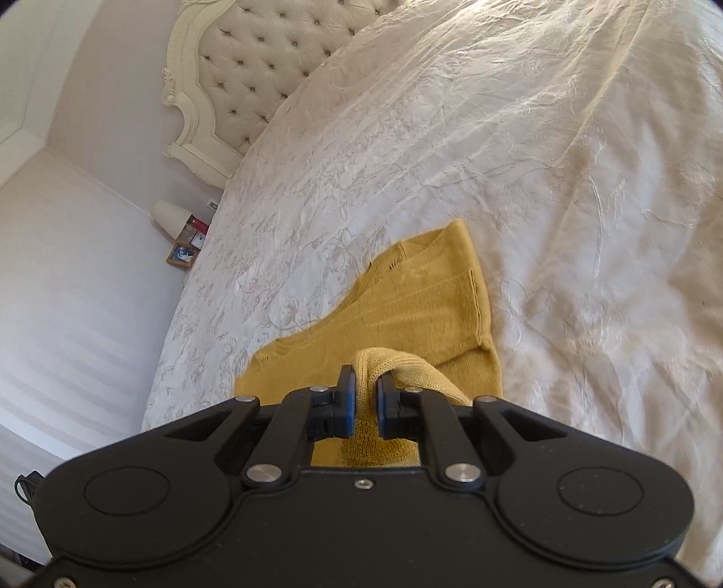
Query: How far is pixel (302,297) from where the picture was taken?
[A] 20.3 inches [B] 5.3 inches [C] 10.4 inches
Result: [A]
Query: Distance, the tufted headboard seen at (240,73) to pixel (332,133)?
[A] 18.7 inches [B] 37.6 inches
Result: [B]
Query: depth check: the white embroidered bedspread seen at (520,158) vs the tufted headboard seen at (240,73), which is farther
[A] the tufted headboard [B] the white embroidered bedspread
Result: [A]
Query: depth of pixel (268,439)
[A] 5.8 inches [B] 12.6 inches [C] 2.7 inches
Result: [C]
